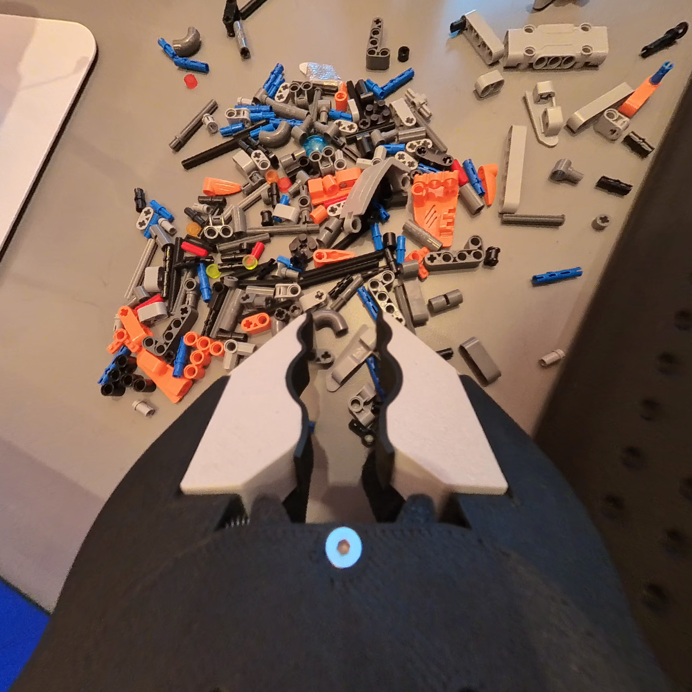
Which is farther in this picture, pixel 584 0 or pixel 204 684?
pixel 584 0

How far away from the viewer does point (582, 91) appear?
17.5 centimetres

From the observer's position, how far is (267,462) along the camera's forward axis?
0.219ft

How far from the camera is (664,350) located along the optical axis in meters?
0.125

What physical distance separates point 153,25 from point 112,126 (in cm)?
8.9

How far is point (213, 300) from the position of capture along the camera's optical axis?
16.1cm

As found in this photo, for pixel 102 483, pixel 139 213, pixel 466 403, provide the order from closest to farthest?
1. pixel 466 403
2. pixel 102 483
3. pixel 139 213

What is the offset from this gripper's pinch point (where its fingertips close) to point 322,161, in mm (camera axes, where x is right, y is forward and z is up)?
(-15, 23, 96)

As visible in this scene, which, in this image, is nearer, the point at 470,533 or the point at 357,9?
the point at 470,533

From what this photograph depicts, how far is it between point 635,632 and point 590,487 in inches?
3.69

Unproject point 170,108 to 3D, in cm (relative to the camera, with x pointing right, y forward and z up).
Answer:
(-12.0, 19.8, 16.2)

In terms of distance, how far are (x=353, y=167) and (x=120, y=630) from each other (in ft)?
0.677

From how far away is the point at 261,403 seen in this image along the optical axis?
0.083 m

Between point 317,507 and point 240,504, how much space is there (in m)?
0.092

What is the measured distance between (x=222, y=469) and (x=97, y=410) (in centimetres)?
14.5

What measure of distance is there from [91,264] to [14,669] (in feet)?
0.630

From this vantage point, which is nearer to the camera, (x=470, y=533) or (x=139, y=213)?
(x=470, y=533)

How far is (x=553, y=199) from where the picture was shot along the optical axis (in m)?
0.164

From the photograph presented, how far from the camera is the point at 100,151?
0.640 feet

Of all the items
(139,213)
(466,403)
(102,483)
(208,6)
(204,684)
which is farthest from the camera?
(208,6)

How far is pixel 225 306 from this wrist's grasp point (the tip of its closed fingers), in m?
0.068

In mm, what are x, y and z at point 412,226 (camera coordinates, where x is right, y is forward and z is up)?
(37, 160, 66)

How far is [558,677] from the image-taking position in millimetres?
37

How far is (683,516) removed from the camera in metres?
0.112

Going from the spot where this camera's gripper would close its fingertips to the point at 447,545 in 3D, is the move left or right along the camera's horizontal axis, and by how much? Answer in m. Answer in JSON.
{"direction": "right", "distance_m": 0.017}

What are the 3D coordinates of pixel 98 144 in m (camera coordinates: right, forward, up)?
(-0.168, 0.196, 0.136)

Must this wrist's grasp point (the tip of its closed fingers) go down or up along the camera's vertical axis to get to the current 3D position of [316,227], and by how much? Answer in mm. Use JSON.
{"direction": "up", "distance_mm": 53}
